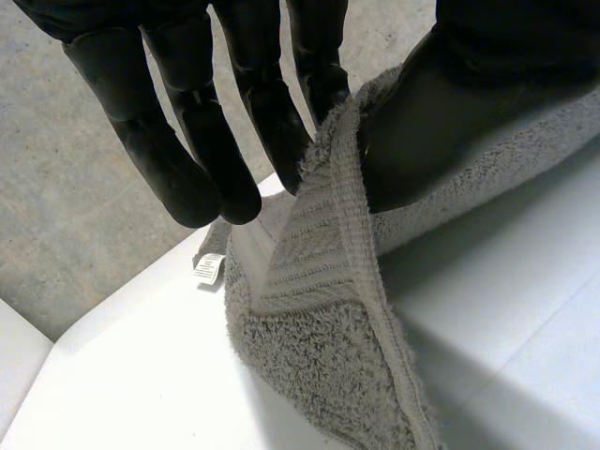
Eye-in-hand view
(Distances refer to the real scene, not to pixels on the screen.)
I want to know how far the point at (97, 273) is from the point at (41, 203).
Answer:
13.1cm.
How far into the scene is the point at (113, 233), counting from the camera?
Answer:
58.3cm.
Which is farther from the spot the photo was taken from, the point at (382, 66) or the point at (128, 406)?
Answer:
The point at (382, 66).
